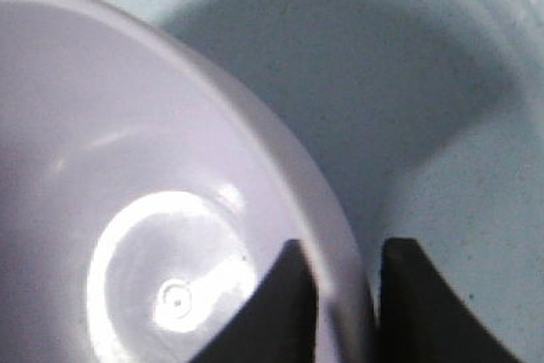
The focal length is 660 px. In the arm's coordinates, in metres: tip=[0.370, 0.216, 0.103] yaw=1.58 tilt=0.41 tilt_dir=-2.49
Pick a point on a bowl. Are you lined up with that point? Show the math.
Bowl: at (115, 193)
Where the gripper would land: (356, 284)
Error right in the image ~ -0.066 m
Error up in the image ~ 0.010 m
Image right, in the arm's axes = (cos(yaw), sin(yaw)) = (cos(1.58), sin(1.58)) = (-0.009, 1.000)
Image up, in the arm's axes = (-sin(yaw), cos(yaw)) = (-1.000, -0.009)
Move = error right * image right + error up * image up = -0.066 * (-0.009, 1.000) + 0.010 * (-1.000, -0.009) = (-0.009, -0.066) m
Target = tip + move = (0.370, 0.216) + (-0.009, -0.066) = (0.361, 0.150) m
Distance to move = sqrt((-0.009)**2 + (-0.066)**2) = 0.067 m
Lined up (within 0.02 m)? 0.067 >= 0.02, so no
